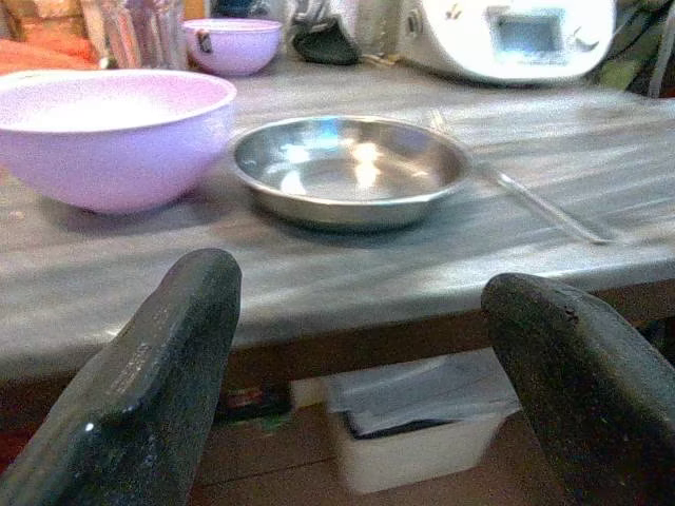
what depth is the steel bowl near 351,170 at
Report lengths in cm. The camera is 31.5cm from the steel bowl near 351,170.
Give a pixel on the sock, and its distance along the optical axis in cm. I'd need a view that shows the sock, and this one doesn't.
